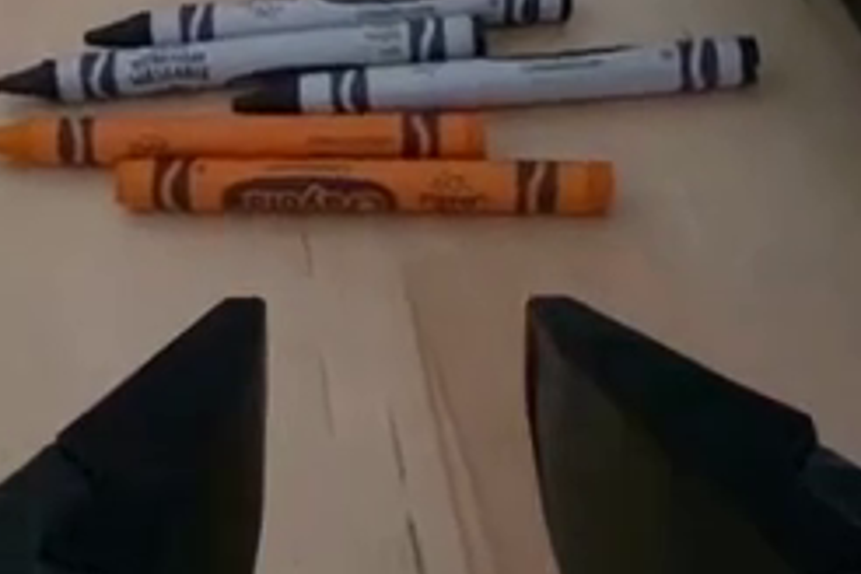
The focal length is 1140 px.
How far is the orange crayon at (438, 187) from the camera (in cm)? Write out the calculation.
Real size ≈ 8.3 cm
Opposite edges: (117, 185), (614, 189)
Size in pixels = √((614 − 117)² + (189 − 185)²) = 497 px
Depth = focal length × real size ÷ size in pixels = 1140 × 8.3 ÷ 497 = 19.0 cm
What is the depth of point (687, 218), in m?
0.185
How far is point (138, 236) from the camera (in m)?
0.195
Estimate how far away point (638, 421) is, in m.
0.079
